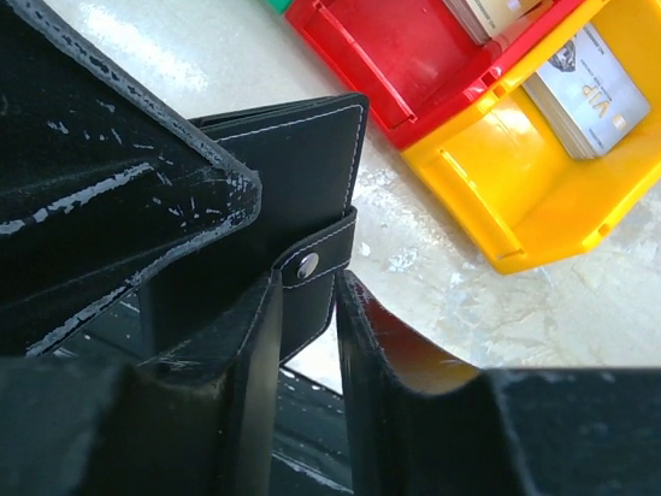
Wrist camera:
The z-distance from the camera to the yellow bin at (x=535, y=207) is 36.8 cm.
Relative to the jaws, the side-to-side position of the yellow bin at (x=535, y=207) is 17.5 cm to the right.
